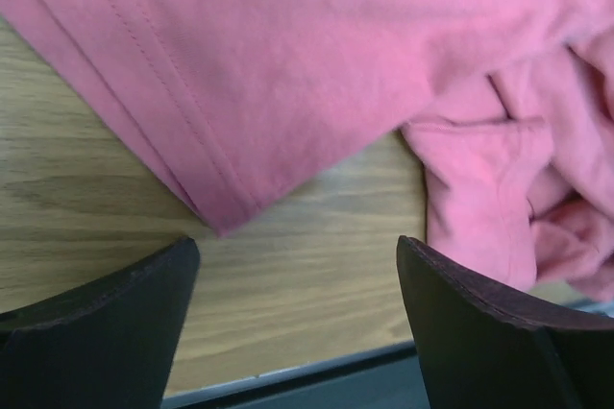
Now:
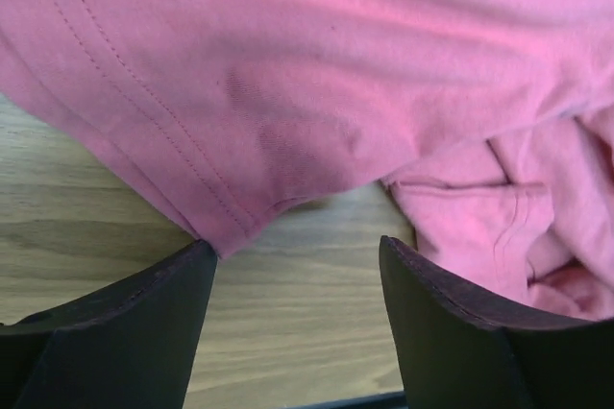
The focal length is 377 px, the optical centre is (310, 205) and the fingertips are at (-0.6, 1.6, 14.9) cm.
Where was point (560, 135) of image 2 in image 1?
[557, 66]
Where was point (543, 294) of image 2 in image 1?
[543, 231]
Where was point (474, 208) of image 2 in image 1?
[479, 145]
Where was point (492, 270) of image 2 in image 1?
[497, 209]
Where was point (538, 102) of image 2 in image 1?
[544, 28]
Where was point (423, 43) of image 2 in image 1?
out of view
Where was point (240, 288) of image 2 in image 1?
[261, 241]
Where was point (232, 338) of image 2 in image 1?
[254, 294]
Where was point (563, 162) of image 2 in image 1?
[560, 94]
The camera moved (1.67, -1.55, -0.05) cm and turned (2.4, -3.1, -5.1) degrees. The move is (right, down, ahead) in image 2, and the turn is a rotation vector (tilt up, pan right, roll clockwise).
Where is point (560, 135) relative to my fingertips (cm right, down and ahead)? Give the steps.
In image 1: (557, 66)
Lens distortion: small
With the camera's turn undone = (557, 66) rotated by (-2.4, 3.1, 5.1) degrees = (595, 102)
Parallax in x = 595 - 560 = 35 px
Pixels from centre = 595 - 310 = 285 px
Depth = (focal length * move right - pixels from centre * move ahead) / parallax = (377 * 1.67 - 285 * (-0.05)) / 35 = (629.59 - (-14.25)) / 35 = 643.84 / 35 = 18.4 cm
Right of the camera ≈ 12.4 cm
Down from the camera ≈ -3.4 cm
Offset = (right, down, depth) - fingertips = (12.4, -3.4, 18.4) - (-0.6, 1.6, 14.9) = (13.0, -5.0, 3.5) cm
Between the fingers? no
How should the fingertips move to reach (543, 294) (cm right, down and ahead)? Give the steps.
In image 1: (543, 231)
Lens distortion: small
With the camera's turn undone = (543, 231) rotated by (-2.4, 3.1, 5.1) degrees = (569, 271)
Parallax in x = 569 - 543 = 26 px
Pixels from centre = 569 - 310 = 259 px
Depth = (focal length * move right - pixels from centre * move ahead) / parallax = (377 * 1.67 - 259 * (-0.05)) / 26 = (629.59 - (-12.95)) / 26 = 642.54 / 26 = 24.7 cm
Right of the camera ≈ 15.5 cm
Down from the camera ≈ 5.9 cm
Offset = (right, down, depth) - fingertips = (15.5, 5.9, 24.7) - (-0.6, 1.6, 14.9) = (16.1, 4.3, 9.8) cm
Between the fingers? no
